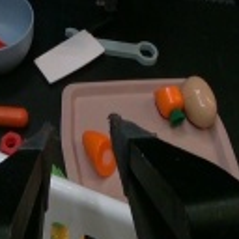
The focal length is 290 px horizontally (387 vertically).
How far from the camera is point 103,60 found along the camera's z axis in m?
0.490

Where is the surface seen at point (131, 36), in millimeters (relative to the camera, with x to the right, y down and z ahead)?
(21, -114, 537)

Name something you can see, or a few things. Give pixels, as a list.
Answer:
- pink board (187, 142)

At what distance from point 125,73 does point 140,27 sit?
109 millimetres

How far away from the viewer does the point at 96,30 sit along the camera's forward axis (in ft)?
1.744

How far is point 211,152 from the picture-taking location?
0.429 meters

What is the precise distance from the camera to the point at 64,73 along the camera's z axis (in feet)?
1.489

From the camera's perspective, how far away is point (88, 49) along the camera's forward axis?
487mm

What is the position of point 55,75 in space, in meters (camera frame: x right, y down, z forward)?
(-0.101, -0.052, 0.449)

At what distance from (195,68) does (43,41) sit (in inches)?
10.37

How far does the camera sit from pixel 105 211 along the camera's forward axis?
0.765 feet

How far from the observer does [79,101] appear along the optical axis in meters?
0.437

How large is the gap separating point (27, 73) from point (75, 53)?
0.084m

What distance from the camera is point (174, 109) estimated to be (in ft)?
1.404
